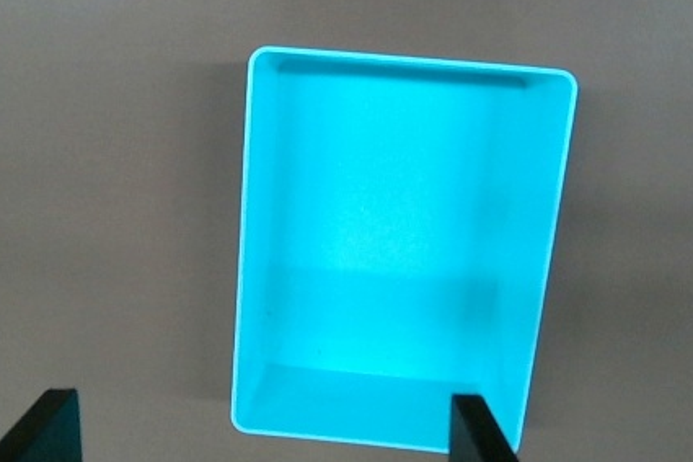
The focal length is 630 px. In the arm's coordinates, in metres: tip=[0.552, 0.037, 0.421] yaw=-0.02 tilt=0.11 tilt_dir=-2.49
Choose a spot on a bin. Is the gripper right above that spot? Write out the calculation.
Bin: at (251, 242)
Spot straight below the gripper: (332, 163)
Gap right in the image ≈ -0.063 m
Gap up in the image ≈ -0.054 m
Image right, in the arm's axes = (cos(yaw), sin(yaw)) = (cos(-0.02), sin(-0.02)) = (1.000, -0.020)
Image up, in the arm's axes = (-sin(yaw), cos(yaw)) = (0.020, 1.000)
Move = gap right × image right + gap up × image up = -0.063 × (1.000, -0.020) + (-0.054) × (0.020, 1.000) = (-0.064, -0.053) m
Goal = tip + move = (0.552, 0.037) + (-0.064, -0.053) = (0.488, -0.016) m
Distance to move = √((-0.064)² + (-0.053)²) = 0.083 m
Lined up (within 0.02 m)? 0.083 ≥ 0.02, so no
